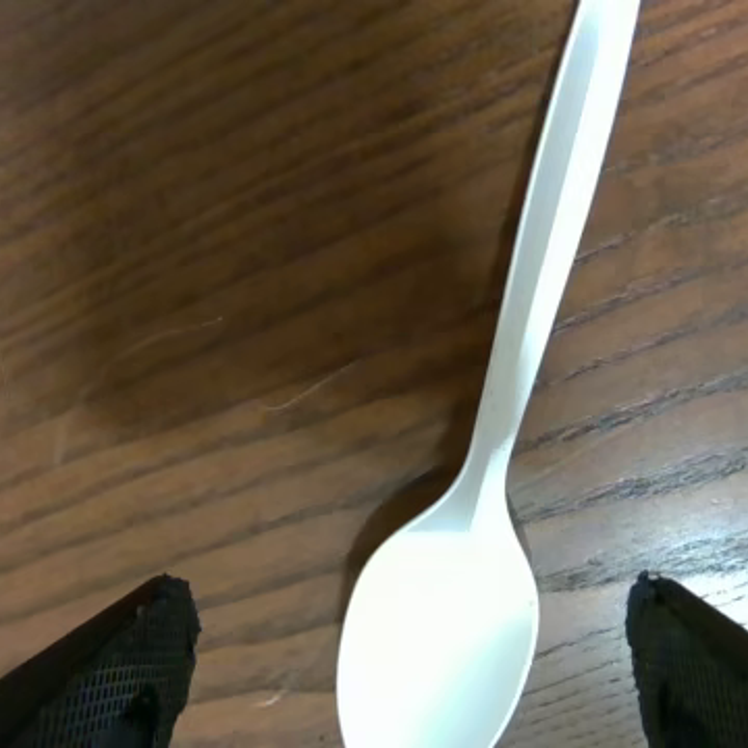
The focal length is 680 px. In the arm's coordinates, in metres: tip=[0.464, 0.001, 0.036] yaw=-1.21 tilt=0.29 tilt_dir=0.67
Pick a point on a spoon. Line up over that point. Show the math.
Spoon: at (437, 643)
Where the gripper would land: (415, 519)
Error right in the image ≈ 0.004 m
Error up in the image ≈ -0.025 m
Image right, in the arm's axes = (cos(yaw), sin(yaw)) = (cos(-1.21), sin(-1.21)) = (0.353, -0.936)
Image up, in the arm's axes = (-sin(yaw), cos(yaw)) = (0.936, 0.353)
Move = error right × image right + error up × image up = 0.004 × (0.353, -0.936) + (-0.025) × (0.936, 0.353) = (-0.022, -0.013) m
Goal = tip + move = (0.464, 0.001) + (-0.022, -0.013) = (0.442, -0.012) m
Distance to move = √((-0.022)² + (-0.013)²) = 0.026 m
Already lined up (within 0.02 m)? 0.026 ≥ 0.02, so no
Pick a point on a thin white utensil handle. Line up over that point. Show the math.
Thin white utensil handle: at (580, 111)
Where the gripper would land: (415, 519)
Error right in the image ≈ 0.027 m
Error up in the image ≈ 0.075 m
Image right, in the arm's axes = (cos(yaw), sin(yaw)) = (cos(-1.21), sin(-1.21)) = (0.353, -0.936)
Image up, in the arm's axes = (-sin(yaw), cos(yaw)) = (0.936, 0.353)
Move = error right × image right + error up × image up = 0.027 × (0.353, -0.936) + 0.075 × (0.936, 0.353) = (0.080, 0.001) m
Goal = tip + move = (0.464, 0.001) + (0.080, 0.001) = (0.544, 0.002) m
Distance to move = √(0.080² + 0.001²) = 0.080 m
Already lined up (within 0.02 m)? 0.080 ≥ 0.02, so no
